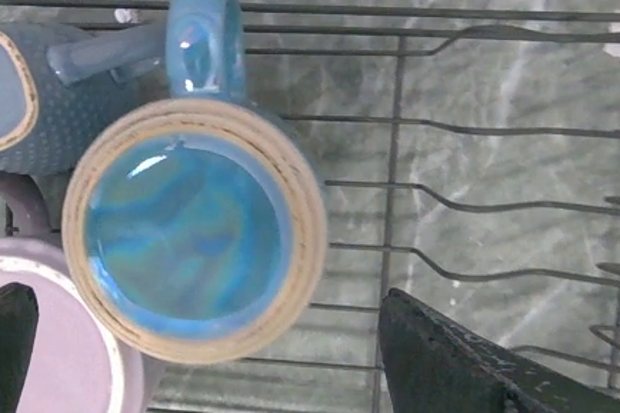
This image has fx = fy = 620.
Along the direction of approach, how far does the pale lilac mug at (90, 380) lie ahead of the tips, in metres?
0.018
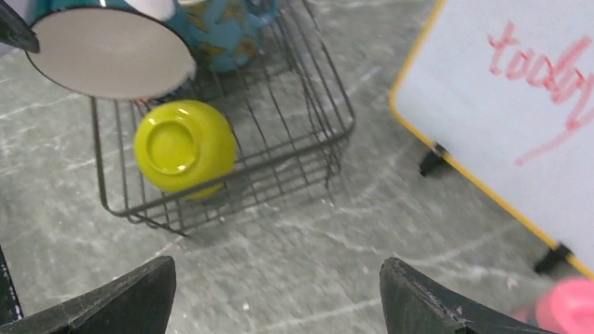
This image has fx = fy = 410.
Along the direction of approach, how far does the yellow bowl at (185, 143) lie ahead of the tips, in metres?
0.246
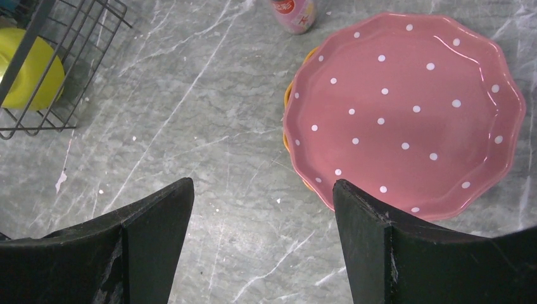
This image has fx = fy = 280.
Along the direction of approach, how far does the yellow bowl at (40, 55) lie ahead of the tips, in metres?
0.248
